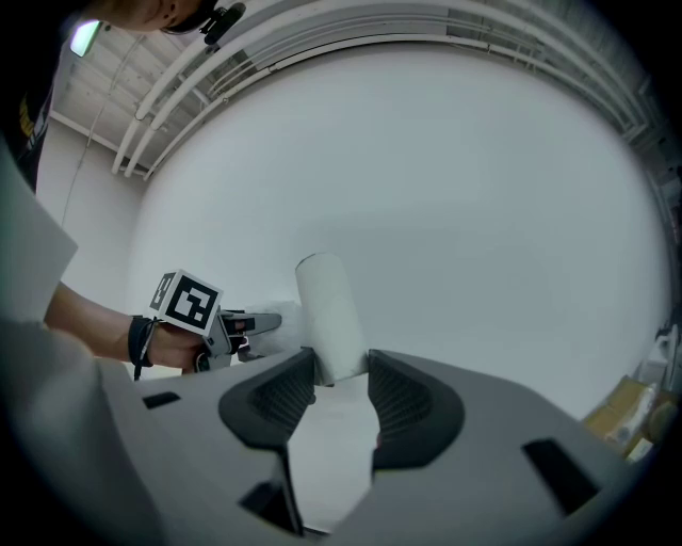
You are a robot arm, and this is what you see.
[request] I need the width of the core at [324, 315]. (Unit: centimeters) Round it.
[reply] Something like 4 cm.
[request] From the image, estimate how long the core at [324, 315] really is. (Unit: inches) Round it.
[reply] About 4 in, I think.
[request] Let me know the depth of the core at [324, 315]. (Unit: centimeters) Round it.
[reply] It's about 11 cm away.
